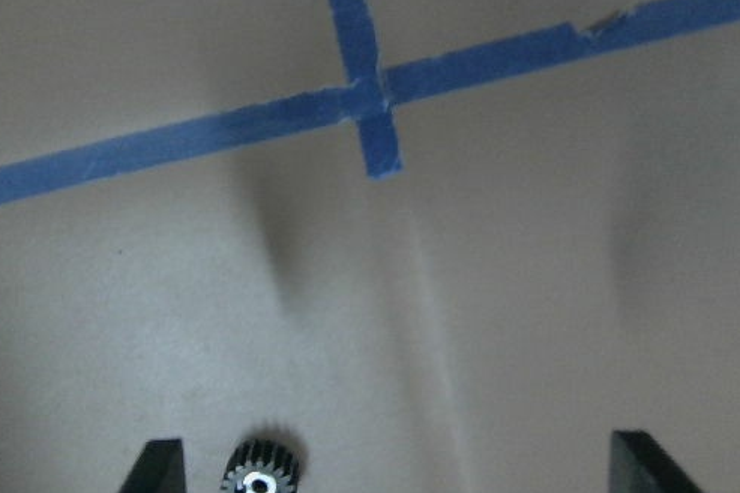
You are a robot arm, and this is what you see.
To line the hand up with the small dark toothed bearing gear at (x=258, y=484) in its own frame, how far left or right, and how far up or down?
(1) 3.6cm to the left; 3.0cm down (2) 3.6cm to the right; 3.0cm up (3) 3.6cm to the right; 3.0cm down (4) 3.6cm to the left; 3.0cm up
1
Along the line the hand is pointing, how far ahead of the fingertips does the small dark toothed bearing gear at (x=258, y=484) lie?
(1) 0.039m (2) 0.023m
1
